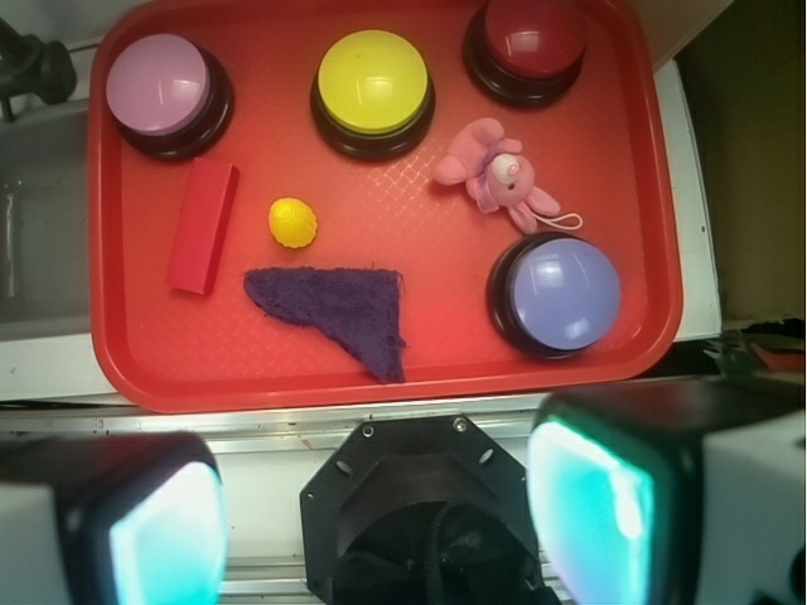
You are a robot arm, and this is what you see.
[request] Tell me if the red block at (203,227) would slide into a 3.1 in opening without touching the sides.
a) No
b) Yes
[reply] b) Yes
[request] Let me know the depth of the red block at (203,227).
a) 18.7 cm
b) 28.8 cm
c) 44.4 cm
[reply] b) 28.8 cm
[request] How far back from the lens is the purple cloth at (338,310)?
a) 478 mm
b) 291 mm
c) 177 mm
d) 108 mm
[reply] b) 291 mm
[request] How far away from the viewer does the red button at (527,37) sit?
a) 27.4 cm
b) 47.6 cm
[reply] a) 27.4 cm
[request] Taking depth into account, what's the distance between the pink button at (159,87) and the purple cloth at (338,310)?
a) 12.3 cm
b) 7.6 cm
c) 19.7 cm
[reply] c) 19.7 cm
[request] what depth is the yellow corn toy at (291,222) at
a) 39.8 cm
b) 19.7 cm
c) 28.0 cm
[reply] c) 28.0 cm
